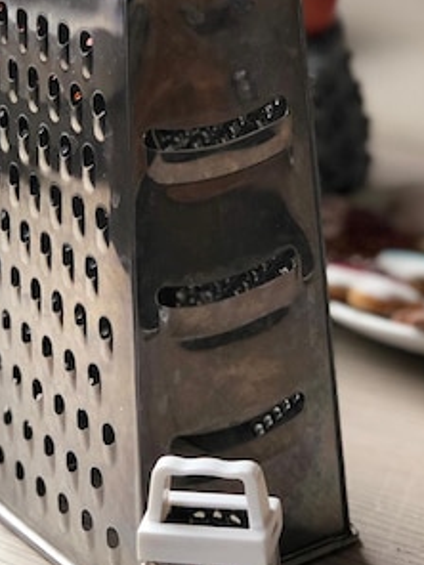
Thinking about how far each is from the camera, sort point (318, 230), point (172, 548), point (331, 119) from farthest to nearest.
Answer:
point (331, 119) > point (318, 230) > point (172, 548)

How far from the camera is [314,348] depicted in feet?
2.10

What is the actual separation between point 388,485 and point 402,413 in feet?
0.22

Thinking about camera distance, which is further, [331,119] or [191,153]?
[331,119]

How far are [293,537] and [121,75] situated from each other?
208 mm

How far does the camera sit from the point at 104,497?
24.3 inches

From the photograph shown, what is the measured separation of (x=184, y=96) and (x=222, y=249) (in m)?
0.06

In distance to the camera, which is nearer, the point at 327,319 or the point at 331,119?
the point at 327,319

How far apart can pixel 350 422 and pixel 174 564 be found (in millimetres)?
236

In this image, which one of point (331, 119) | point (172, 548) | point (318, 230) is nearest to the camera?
point (172, 548)

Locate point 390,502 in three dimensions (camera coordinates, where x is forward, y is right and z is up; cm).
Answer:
(70, 8, -10)

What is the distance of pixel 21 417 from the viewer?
67cm

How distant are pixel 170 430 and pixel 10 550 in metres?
0.11

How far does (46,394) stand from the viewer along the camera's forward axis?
644mm

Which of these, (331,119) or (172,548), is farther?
(331,119)

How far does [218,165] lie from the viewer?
587 mm

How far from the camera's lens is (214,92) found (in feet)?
1.91

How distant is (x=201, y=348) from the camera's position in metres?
0.60

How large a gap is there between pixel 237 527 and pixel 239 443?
7cm

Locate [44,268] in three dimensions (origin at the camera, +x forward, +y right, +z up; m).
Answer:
(0.63, -0.07, 0.01)

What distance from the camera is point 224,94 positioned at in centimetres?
58

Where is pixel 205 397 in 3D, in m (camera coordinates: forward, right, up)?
(0.61, 0.00, -0.04)

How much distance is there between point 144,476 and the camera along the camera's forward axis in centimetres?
59
